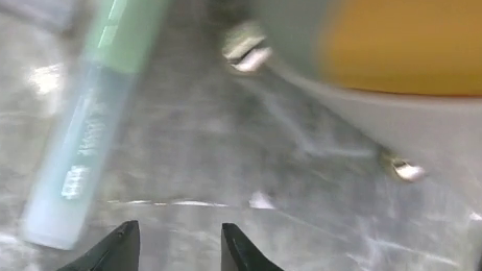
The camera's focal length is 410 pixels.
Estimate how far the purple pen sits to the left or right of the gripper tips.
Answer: Approximately 53 millimetres left.
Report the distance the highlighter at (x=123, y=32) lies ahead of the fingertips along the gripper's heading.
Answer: Still 76 millimetres.
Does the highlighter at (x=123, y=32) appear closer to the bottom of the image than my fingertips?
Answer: No.
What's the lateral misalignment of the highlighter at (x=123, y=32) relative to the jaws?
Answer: That's 24 millimetres left.
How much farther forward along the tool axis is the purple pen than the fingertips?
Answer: About 72 millimetres.
